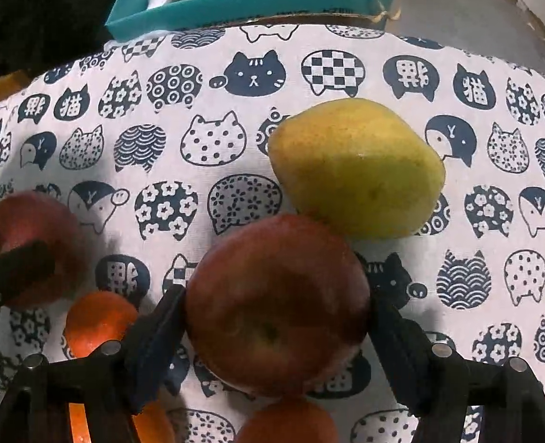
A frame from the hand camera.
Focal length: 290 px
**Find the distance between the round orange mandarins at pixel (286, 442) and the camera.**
9.1 cm

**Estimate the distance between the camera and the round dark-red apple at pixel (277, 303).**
9.0 cm

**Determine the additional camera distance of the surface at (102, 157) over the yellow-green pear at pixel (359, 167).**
6.6 cm

